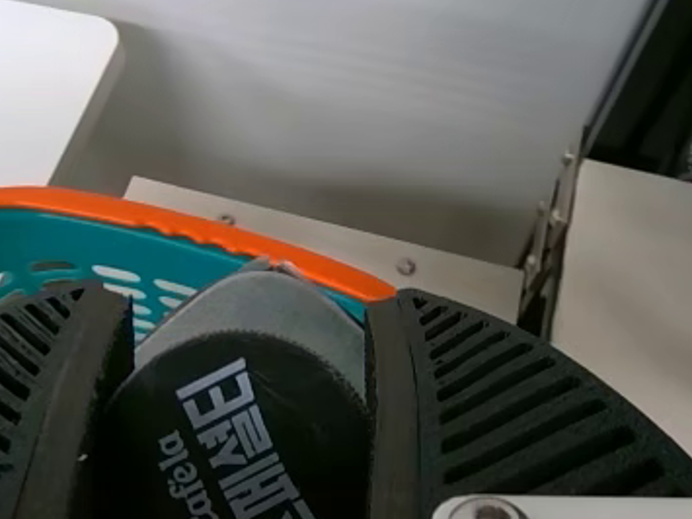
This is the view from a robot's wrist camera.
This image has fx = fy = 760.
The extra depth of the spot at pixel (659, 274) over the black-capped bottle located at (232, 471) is 30.6 centimeters.
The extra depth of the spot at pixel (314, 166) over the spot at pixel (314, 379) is 72.3 centimeters.
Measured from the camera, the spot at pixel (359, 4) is 61.3 centimeters away.
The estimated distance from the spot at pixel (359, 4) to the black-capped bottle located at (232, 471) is 56.5 centimeters.
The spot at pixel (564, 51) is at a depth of 60.4 centimeters.
